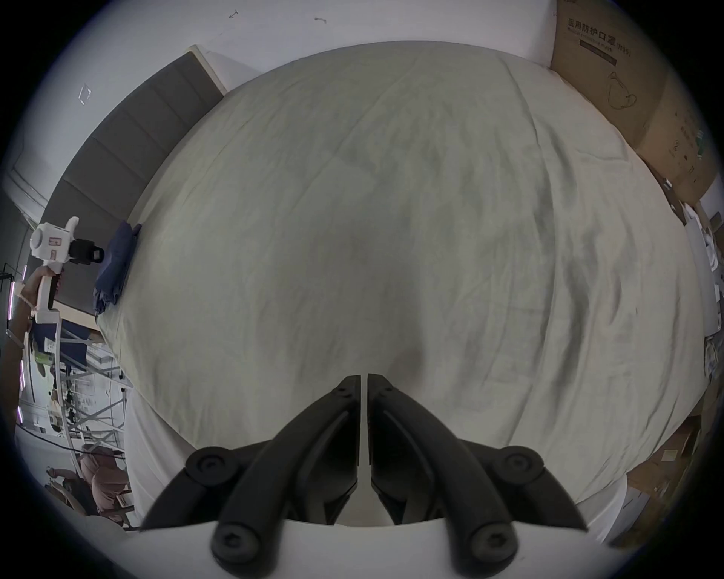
The spot at <327, 131> appears at a camera distance of 0.214 meters.
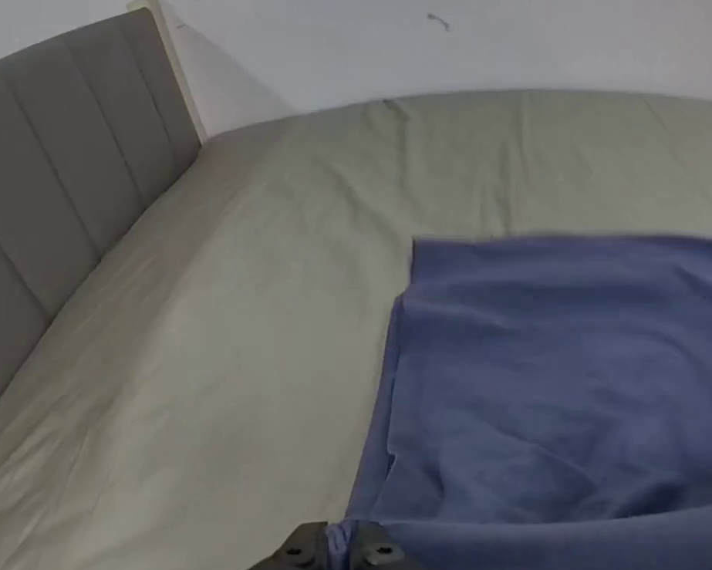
The spot at <416, 322> appears at a camera distance of 0.345 meters.
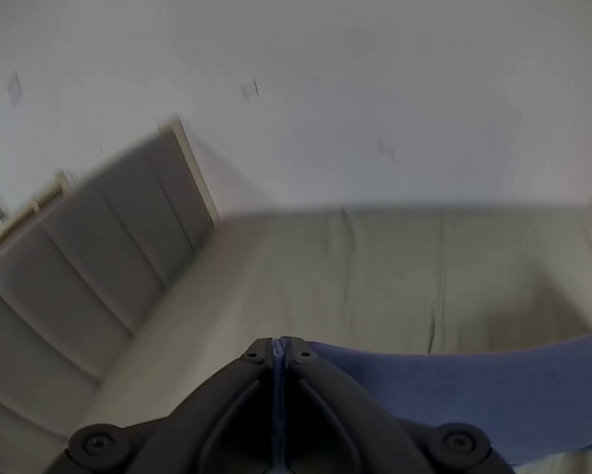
The spot at <136, 97> appears at a camera distance of 0.654 meters.
